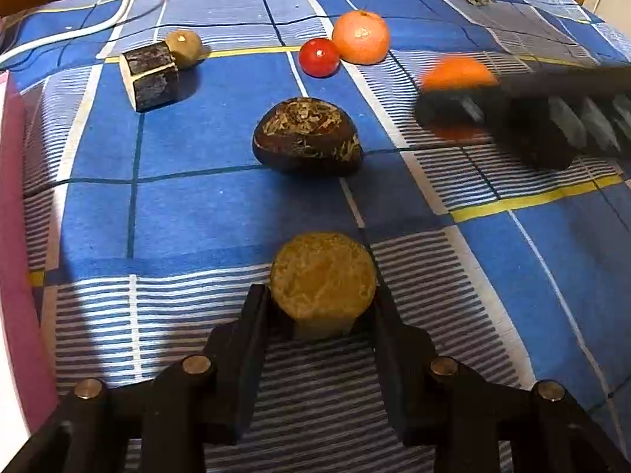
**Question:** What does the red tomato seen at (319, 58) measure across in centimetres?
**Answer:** 2.5

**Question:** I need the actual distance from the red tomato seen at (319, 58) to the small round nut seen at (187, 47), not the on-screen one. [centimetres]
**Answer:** 8.2

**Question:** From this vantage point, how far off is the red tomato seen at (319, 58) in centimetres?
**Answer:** 21.0

